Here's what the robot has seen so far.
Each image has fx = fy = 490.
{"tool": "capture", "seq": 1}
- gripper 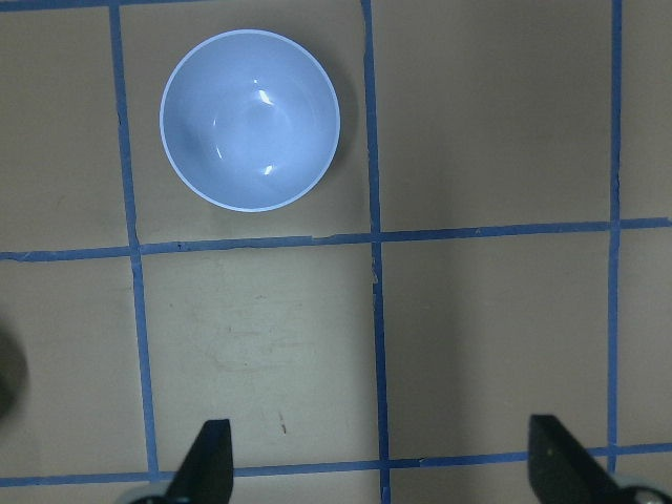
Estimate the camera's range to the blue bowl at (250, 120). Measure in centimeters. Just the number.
46.4

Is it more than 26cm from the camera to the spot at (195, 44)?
Yes.

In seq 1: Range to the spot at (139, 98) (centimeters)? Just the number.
47.2

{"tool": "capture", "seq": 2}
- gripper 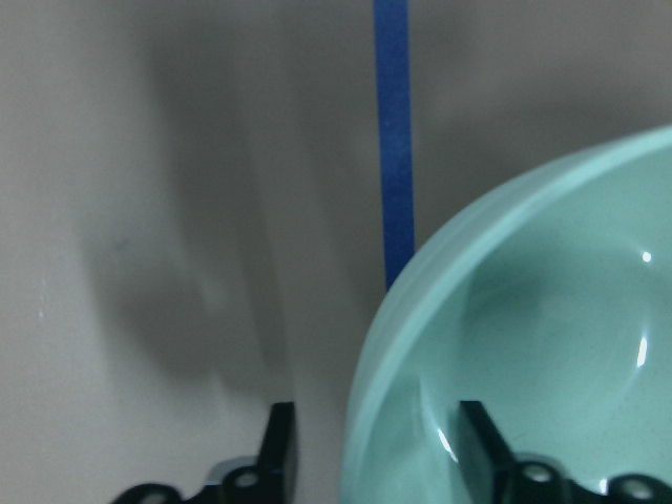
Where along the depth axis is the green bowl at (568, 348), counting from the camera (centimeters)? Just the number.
16.7

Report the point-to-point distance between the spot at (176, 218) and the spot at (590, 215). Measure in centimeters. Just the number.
13.0

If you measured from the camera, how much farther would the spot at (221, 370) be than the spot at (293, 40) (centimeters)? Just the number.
2.1

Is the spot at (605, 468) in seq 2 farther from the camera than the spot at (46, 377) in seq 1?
No.

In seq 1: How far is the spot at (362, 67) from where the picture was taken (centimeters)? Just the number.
47.1

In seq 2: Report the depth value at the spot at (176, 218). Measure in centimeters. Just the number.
14.7

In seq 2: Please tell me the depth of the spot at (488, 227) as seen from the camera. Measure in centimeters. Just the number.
14.6

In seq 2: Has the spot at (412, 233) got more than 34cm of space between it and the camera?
No.

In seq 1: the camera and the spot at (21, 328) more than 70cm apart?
No.

